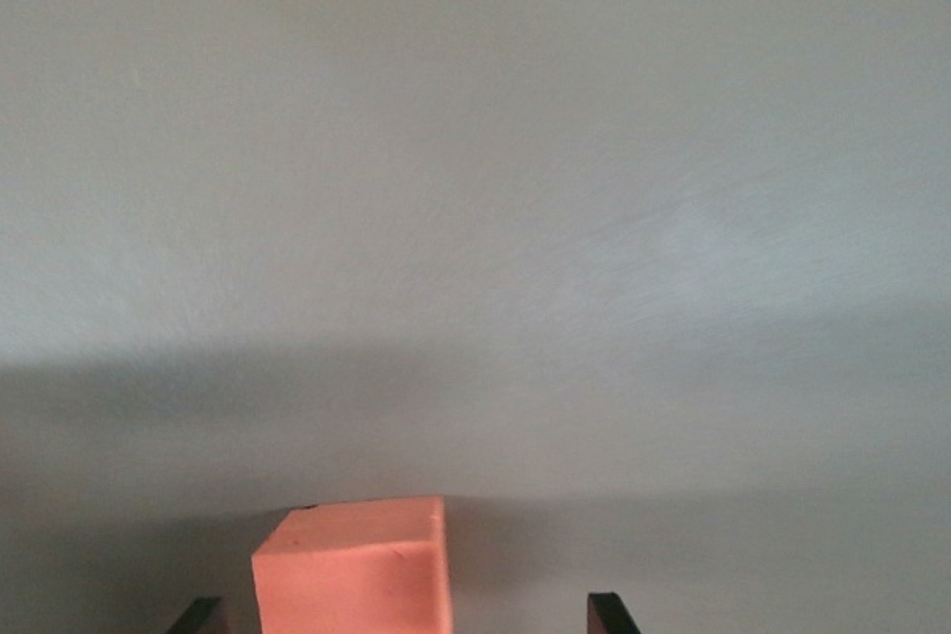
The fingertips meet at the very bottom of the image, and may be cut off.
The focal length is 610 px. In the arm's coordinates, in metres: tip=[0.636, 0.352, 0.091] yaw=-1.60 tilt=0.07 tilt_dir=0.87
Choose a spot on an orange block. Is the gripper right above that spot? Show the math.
Orange block: at (349, 574)
Spot straight below the gripper: (421, 556)
Gap right in the image ~ -0.024 m
Gap up in the image ~ -0.006 m
Image right, in the arm's axes = (cos(yaw), sin(yaw)) = (cos(-1.60), sin(-1.60)) = (-0.029, -1.000)
Image up, in the arm's axes = (-sin(yaw), cos(yaw)) = (1.000, -0.029)
Move = gap right * image right + gap up * image up = -0.024 * (-0.029, -1.000) + (-0.006) * (1.000, -0.029) = (-0.005, 0.024) m
Goal = tip + move = (0.636, 0.352) + (-0.005, 0.024) = (0.631, 0.376) m
Distance to move = sqrt((-0.005)**2 + 0.024**2) = 0.025 m
Lined up (within 0.02 m)? 0.025 >= 0.02, so no
